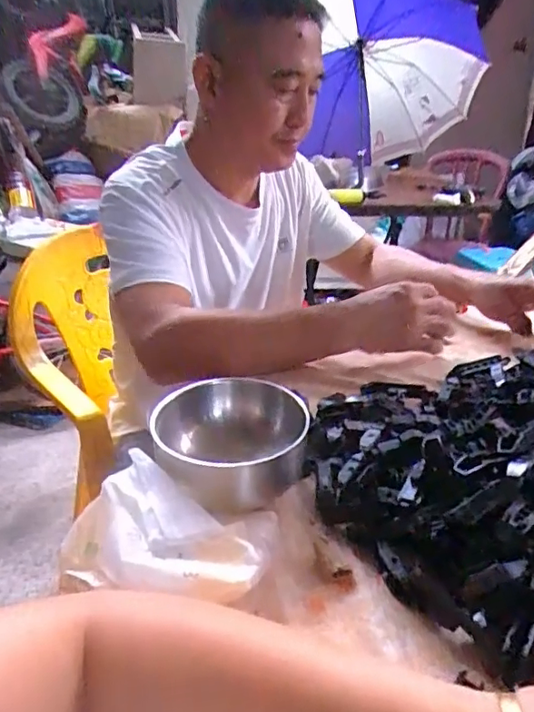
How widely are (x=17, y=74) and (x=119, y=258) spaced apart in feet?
3.778

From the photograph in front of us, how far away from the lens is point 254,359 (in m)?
0.656

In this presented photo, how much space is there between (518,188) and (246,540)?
2.681m

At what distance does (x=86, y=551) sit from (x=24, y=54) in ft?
4.890

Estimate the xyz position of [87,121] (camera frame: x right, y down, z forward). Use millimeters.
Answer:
(-566, -741, 1692)

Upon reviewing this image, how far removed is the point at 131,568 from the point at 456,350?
0.519 metres

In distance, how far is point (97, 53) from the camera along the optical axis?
133.9cm

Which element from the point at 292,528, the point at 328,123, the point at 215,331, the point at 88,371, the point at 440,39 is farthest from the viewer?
the point at 328,123

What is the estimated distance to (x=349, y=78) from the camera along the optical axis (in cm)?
227.3

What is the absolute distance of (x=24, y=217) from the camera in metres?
1.678

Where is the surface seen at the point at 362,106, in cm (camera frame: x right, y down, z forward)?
(45.4, -118.1, 253.9)

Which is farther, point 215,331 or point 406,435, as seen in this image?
point 215,331

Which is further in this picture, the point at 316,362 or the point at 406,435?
the point at 316,362

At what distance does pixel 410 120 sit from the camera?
8.656ft

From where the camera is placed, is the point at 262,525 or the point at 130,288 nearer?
the point at 262,525

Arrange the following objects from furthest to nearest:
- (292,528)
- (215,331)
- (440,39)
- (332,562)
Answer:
(440,39)
(215,331)
(292,528)
(332,562)

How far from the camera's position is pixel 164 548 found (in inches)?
14.34

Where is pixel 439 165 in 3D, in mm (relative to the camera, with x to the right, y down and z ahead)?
(824, -910, 2565)

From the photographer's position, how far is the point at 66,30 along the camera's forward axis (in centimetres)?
135.6

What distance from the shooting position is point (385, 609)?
0.359m

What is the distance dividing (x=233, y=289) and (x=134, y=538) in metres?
0.538

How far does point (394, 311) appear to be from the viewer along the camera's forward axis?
630 mm

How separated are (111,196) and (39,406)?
1.141 meters
